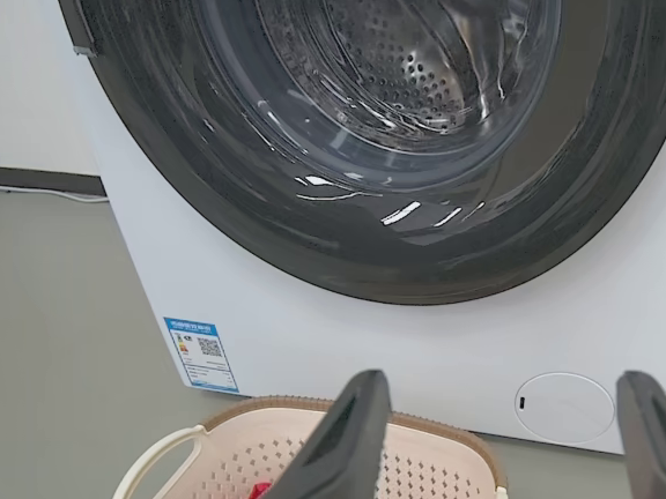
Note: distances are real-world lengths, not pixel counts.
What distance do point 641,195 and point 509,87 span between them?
0.13m

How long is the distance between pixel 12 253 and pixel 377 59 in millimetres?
953

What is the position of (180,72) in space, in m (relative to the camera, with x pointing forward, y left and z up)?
(0.521, 0.118, 0.142)

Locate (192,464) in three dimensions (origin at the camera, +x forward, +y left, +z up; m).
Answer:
(0.524, 0.117, -0.186)

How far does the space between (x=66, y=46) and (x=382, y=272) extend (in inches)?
12.69

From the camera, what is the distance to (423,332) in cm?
57.3

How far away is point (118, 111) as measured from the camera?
549 mm

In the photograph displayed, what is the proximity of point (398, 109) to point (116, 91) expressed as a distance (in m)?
0.23

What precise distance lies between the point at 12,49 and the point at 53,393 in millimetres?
783

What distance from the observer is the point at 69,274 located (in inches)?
43.84

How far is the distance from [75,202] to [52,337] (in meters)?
0.51

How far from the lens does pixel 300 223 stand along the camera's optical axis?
537 millimetres

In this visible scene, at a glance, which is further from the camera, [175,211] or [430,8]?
[175,211]

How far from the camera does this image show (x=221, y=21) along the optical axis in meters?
0.51

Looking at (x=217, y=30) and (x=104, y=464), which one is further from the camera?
(x=104, y=464)

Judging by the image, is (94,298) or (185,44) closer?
(185,44)

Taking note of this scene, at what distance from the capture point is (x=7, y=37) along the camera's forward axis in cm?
129.7

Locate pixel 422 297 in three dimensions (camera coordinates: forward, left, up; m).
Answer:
(0.515, -0.079, -0.044)

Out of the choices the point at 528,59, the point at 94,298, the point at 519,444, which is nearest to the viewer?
the point at 528,59

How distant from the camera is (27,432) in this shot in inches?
30.74

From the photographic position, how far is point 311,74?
523 mm

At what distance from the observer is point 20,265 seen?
3.836 ft

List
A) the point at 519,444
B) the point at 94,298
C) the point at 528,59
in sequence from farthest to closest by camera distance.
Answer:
the point at 94,298
the point at 519,444
the point at 528,59
